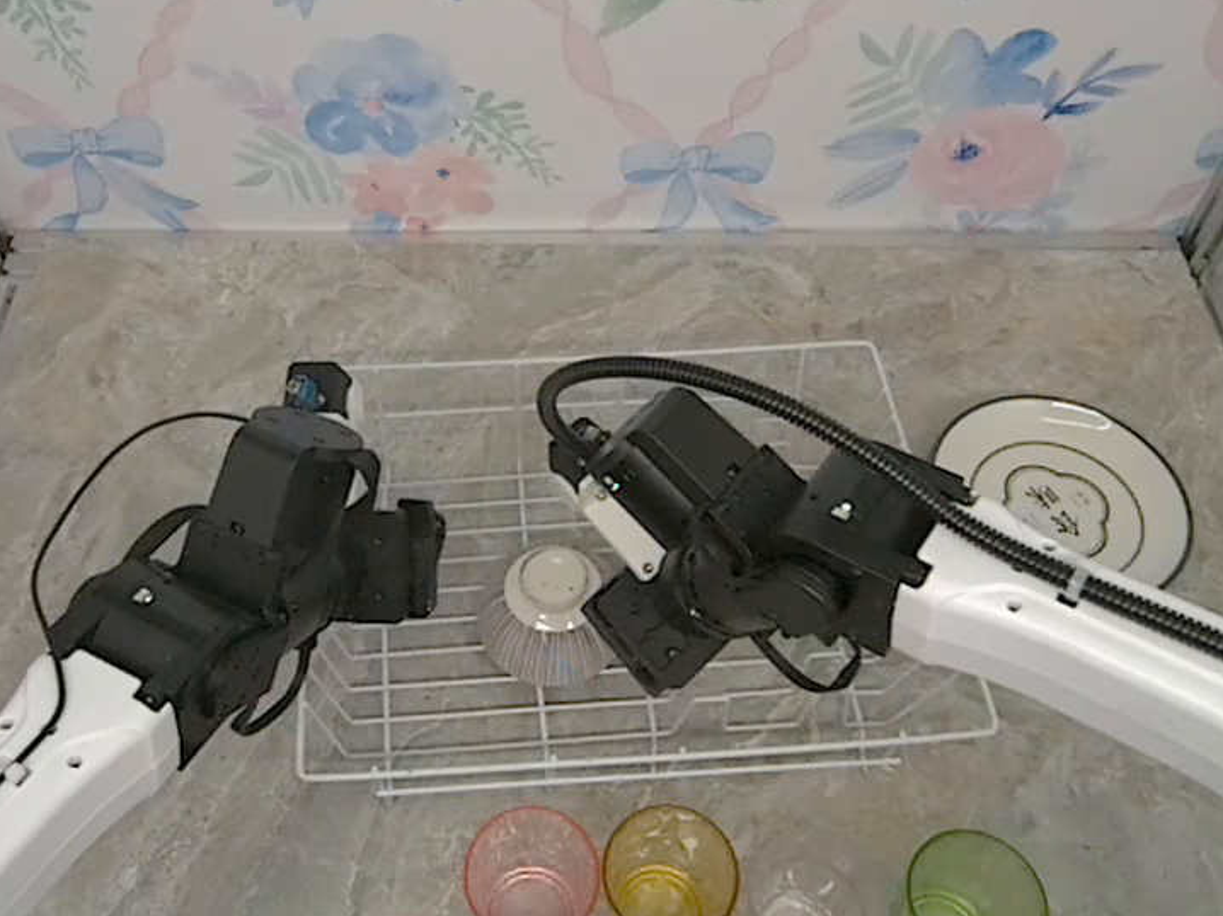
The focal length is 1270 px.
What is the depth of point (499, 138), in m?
1.183
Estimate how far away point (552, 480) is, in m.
1.061
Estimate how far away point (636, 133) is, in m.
1.179
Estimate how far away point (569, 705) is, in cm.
93.2
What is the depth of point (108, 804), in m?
0.511
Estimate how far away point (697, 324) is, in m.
1.166
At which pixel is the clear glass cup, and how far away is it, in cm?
(823, 910), 83.4 cm
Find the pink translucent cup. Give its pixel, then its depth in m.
(532, 874), 0.853 m
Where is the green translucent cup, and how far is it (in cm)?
(973, 906), 83.7 cm
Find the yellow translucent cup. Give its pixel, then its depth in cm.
(670, 870), 84.9 cm
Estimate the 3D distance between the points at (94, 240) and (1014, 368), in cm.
86.9
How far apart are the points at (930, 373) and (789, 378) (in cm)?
12.5
